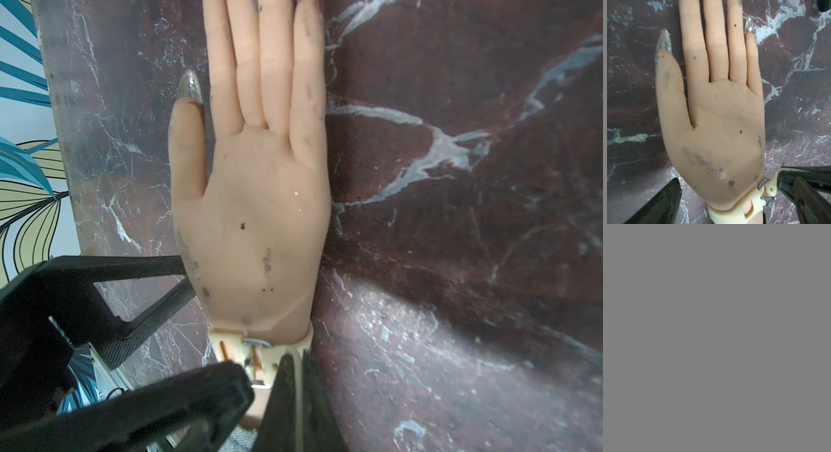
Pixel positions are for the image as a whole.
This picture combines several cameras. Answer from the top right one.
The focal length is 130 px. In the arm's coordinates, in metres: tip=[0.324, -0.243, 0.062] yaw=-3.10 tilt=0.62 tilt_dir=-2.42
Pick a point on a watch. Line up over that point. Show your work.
Watch: at (732, 211)
Going straight down, the gripper lands at: (736, 182)
Gap right in the picture ≈ -0.005 m
Gap up in the picture ≈ -0.018 m
Picture right, in the arm's axes = (cos(yaw), sin(yaw)) = (cos(-3.10), sin(-3.10)) = (-0.999, -0.042)
Picture up, in the arm's axes = (-sin(yaw), cos(yaw)) = (0.042, -0.999)
Move = gap right × picture right + gap up × picture up = -0.005 × (-0.999, -0.042) + (-0.018) × (0.042, -0.999) = (0.004, 0.018) m
New position = tip + move = (0.324, -0.243) + (0.004, 0.018) = (0.328, -0.225) m
Distance to move = √(0.004² + 0.018²) = 0.018 m
Already lined up (within 0.02 m)? 0.018 < 0.02, so yes
